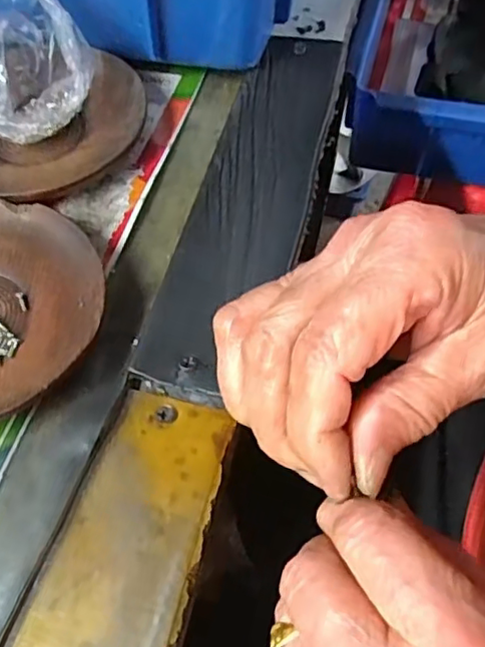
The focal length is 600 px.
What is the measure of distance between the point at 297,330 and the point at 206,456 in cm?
7.3

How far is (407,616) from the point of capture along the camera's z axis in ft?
0.460

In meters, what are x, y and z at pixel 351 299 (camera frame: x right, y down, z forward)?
(0.028, -0.006, 0.164)

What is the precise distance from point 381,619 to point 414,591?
0.013 m

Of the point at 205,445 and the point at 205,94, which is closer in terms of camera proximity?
the point at 205,445

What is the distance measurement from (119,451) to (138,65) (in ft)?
0.755

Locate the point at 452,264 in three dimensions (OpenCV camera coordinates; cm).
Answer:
(5.4, -1.5, 16.6)

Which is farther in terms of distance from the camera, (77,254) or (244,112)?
(244,112)

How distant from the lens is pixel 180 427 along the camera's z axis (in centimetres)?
22.8

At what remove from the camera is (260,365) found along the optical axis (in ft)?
0.583

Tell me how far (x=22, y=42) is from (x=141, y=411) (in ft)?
0.723

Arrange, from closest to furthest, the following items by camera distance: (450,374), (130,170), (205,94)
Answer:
(450,374) → (130,170) → (205,94)

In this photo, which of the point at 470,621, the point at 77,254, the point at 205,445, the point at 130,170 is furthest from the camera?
the point at 130,170

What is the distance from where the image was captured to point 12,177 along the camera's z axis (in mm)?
292

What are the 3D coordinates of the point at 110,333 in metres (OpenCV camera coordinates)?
(-0.057, 0.004, 0.251)

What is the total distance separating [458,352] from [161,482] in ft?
0.362

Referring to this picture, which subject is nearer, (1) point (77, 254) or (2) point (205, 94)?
(1) point (77, 254)

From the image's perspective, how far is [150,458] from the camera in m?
0.221

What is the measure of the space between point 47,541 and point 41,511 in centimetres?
1.1

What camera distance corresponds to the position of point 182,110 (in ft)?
1.097

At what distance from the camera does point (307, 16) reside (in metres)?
0.385

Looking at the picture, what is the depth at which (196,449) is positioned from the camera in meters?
0.224

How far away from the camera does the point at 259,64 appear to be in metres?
0.332
